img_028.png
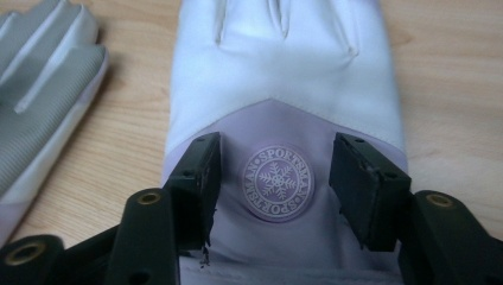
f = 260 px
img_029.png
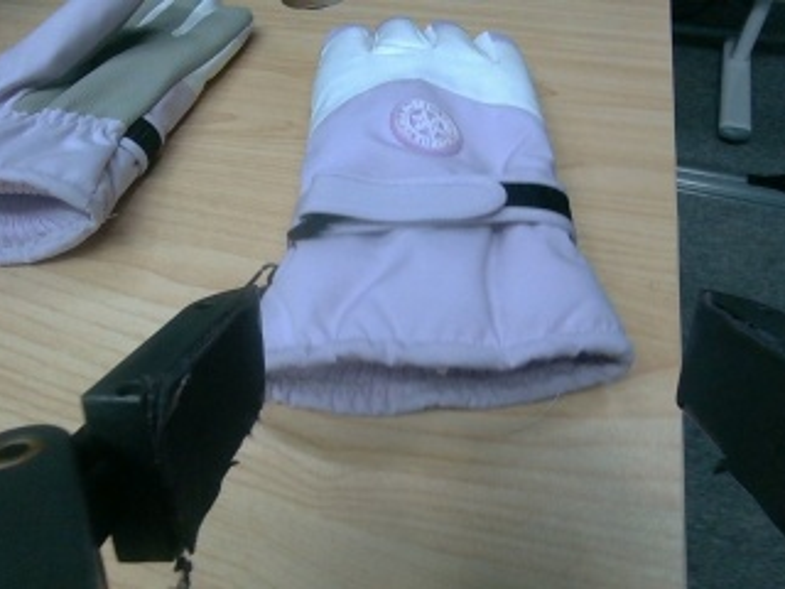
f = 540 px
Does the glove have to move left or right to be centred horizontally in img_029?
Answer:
right
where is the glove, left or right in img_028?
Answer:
left
